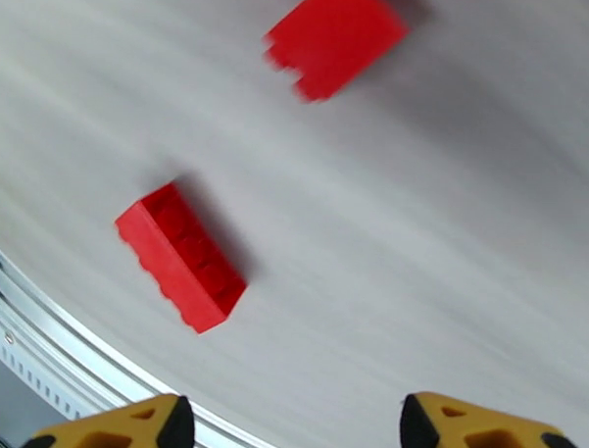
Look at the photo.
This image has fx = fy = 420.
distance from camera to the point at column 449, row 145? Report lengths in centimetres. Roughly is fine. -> 16 cm
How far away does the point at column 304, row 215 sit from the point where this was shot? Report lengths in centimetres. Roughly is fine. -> 18 cm
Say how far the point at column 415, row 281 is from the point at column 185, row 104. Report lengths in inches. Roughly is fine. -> 5 in
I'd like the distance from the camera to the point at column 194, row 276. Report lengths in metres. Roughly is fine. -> 0.17 m
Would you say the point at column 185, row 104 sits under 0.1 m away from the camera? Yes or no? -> No
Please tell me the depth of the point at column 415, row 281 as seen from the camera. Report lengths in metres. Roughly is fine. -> 0.18 m
